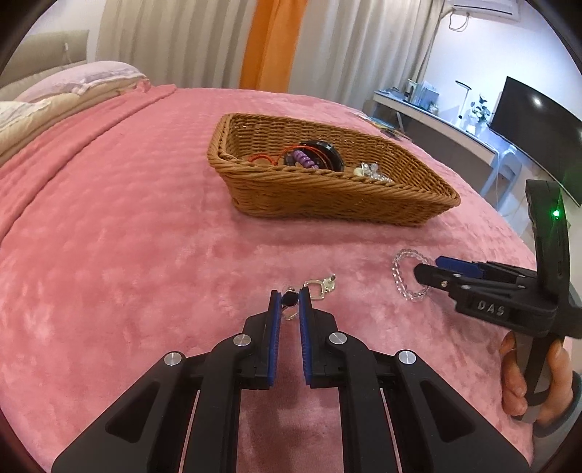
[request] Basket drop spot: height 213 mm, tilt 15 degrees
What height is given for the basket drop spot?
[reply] The height given is 213 mm.
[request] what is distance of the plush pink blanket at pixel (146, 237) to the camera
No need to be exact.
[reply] roughly 16 centimetres
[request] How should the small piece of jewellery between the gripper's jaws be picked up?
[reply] Close the jaws gently around it so that it doesn't bend or slip away.
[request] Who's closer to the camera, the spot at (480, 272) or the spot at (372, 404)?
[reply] the spot at (372, 404)
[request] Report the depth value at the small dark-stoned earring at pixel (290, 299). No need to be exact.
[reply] roughly 13 centimetres
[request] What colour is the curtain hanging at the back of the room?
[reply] The curtain is orange.
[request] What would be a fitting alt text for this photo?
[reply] A black gripper reaches for small jewellery on a bed, with a basket of trinkets behind it.
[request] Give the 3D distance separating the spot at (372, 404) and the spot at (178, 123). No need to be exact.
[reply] roughly 54 centimetres
